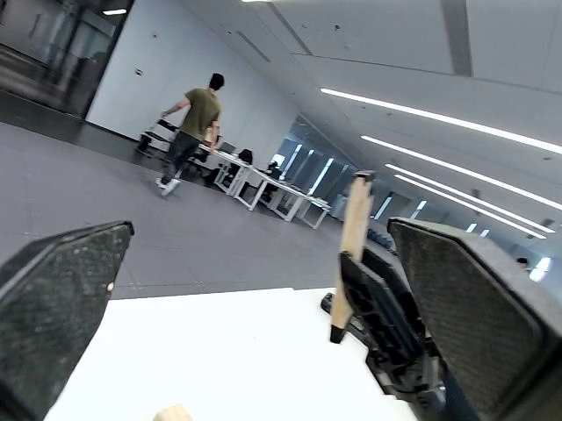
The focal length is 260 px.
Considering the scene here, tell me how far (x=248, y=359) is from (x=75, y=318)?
20.04 inches

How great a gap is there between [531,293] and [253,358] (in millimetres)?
548

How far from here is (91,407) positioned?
311mm

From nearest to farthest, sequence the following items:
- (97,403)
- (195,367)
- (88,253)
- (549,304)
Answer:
(549,304), (88,253), (97,403), (195,367)

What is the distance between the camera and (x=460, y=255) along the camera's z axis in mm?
63

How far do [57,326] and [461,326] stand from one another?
0.317 ft

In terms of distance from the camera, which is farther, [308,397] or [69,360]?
[308,397]

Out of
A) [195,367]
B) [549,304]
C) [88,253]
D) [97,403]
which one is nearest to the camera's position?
[549,304]

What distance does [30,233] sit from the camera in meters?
1.606

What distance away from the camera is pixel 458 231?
0.233 ft

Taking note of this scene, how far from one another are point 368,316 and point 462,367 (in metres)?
0.145

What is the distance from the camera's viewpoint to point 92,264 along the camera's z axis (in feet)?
0.248

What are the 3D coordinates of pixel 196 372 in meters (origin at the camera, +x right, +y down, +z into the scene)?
(-0.125, 0.249, 0.431)

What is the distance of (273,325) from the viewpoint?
0.651 m

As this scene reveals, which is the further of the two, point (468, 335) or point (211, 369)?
point (211, 369)

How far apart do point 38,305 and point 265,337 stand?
0.595 meters

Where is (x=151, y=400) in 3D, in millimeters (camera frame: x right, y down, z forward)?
(-163, 244, 356)

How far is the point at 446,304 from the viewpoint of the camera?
6.8 cm

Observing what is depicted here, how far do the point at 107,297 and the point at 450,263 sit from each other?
99 millimetres

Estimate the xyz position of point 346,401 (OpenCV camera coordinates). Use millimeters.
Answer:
(147, 373, 542)

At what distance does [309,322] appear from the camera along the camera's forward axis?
0.749 m

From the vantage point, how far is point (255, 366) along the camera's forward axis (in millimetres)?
508

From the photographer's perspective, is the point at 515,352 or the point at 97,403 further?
the point at 97,403
